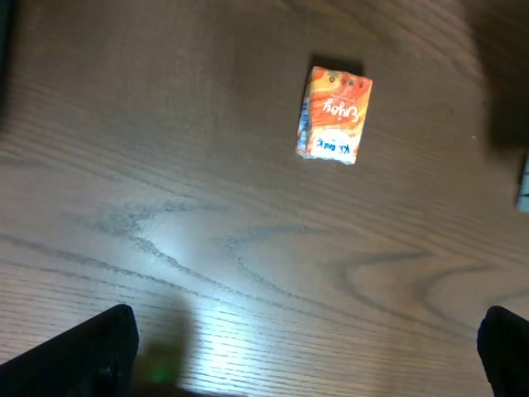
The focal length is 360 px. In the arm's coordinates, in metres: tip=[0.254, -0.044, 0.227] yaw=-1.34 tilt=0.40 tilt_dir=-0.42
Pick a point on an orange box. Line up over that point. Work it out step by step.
Orange box: at (337, 95)
Going straight down, the gripper lands at: (240, 198)
Error right in the image ≈ 0.078 m
Error up in the image ≈ 0.091 m
Image right, in the arm's axes = (cos(yaw), sin(yaw)) = (cos(-1.34), sin(-1.34)) = (0.229, -0.973)
Image up, in the arm's axes = (-sin(yaw), cos(yaw)) = (0.973, 0.229)
Move = error right · image right + error up · image up = 0.078 · (0.229, -0.973) + 0.091 · (0.973, 0.229) = (0.106, -0.055) m
Goal = tip + move = (0.254, -0.044) + (0.106, -0.055) = (0.360, -0.099) m
Distance to move = √(0.106² + (-0.055)²) = 0.119 m
Lined up to begin with (within 0.02 m)? 0.119 ≥ 0.02, so no
